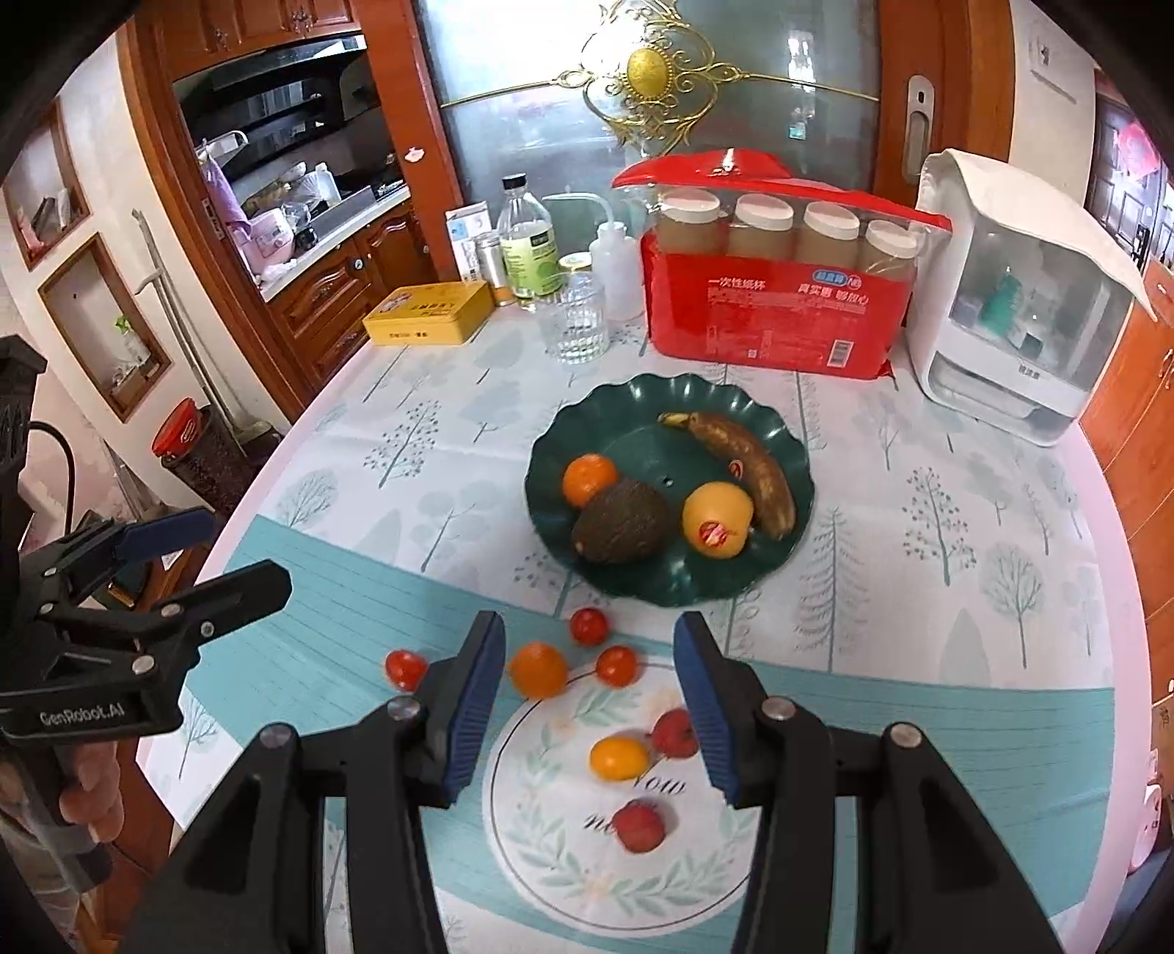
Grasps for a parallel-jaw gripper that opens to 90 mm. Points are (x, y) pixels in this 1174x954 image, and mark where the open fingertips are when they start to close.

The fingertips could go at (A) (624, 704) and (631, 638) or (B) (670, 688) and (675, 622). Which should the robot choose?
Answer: A

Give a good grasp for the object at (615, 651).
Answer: [[587, 671], [647, 671]]

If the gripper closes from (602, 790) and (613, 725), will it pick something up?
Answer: Yes

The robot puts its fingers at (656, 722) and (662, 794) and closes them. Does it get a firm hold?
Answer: No

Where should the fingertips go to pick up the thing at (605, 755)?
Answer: [[619, 795], [619, 723]]

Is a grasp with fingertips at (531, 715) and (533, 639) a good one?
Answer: Yes

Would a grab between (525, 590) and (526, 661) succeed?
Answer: No

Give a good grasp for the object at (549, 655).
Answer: [[512, 704], [574, 648]]

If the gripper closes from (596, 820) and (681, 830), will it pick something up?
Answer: Yes

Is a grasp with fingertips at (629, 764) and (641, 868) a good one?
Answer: No

